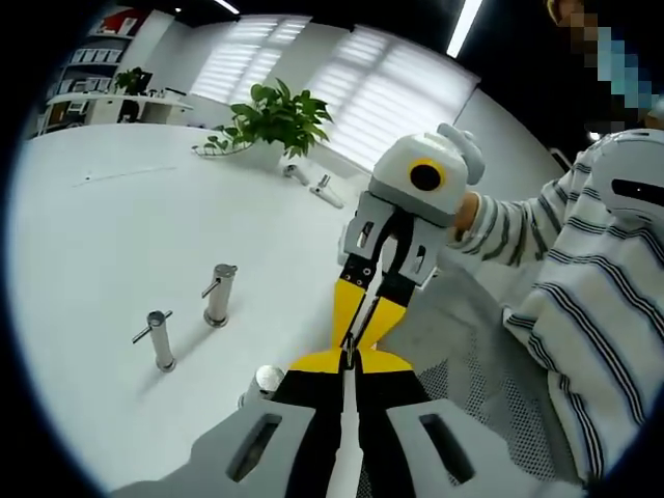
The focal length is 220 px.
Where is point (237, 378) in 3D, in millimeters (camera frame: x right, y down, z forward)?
(-96, 108, 151)

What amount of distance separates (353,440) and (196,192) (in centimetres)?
48.2

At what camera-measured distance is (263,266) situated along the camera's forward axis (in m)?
0.305

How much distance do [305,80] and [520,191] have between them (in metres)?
2.929

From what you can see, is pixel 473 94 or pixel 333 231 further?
pixel 473 94

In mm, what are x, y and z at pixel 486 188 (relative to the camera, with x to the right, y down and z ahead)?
(1556, -735, 2044)

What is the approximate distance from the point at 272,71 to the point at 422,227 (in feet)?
10.698

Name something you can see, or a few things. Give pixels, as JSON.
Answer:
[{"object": "striped shirt", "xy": [581, 270]}]

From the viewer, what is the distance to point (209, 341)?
6.40 inches

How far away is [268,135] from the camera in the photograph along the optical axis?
0.657m

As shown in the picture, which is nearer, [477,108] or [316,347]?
[316,347]

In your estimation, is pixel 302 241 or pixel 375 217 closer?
pixel 375 217

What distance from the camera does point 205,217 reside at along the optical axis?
12.46 inches

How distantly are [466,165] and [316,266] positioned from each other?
301 mm

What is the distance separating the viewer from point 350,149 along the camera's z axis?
7.438 feet

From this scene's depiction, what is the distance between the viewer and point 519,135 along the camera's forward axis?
68.22 inches

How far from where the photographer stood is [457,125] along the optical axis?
191.1cm

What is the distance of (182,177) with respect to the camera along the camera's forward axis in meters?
0.370
